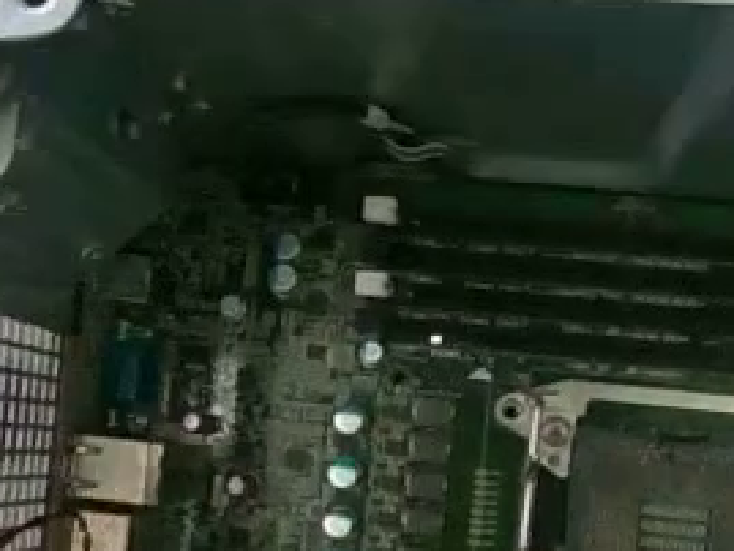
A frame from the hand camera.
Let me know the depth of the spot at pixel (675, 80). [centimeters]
21.6 centimeters
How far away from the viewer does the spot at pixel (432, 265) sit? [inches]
12.1 inches
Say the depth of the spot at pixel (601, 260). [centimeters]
30.6 centimeters
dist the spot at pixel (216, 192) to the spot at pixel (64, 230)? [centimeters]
9.2 centimeters
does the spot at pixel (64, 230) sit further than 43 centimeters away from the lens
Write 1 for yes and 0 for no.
0
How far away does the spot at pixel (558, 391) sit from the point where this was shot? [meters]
0.300 meters
